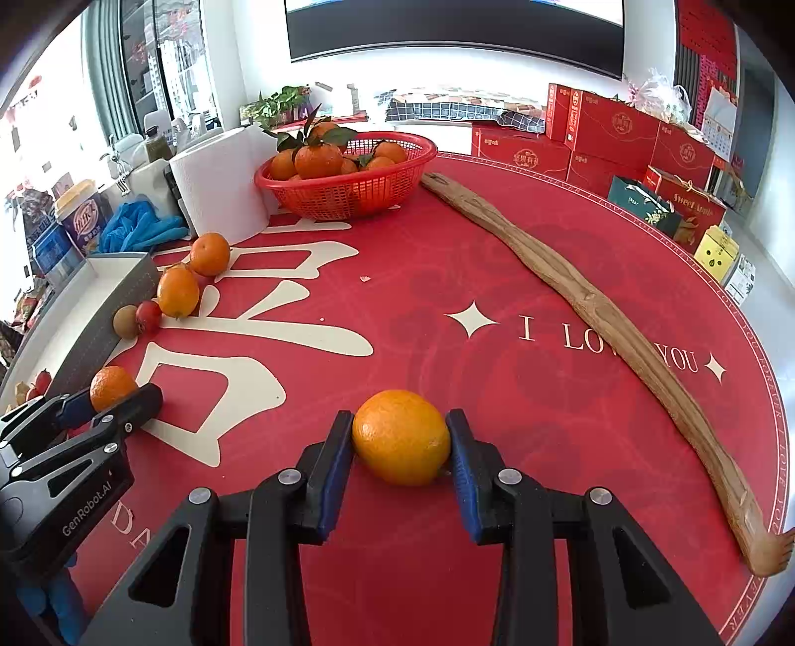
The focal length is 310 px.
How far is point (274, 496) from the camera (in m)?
0.066
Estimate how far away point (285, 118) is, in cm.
140.9
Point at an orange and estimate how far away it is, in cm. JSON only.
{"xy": [401, 438], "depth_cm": 9.6}
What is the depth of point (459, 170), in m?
0.324
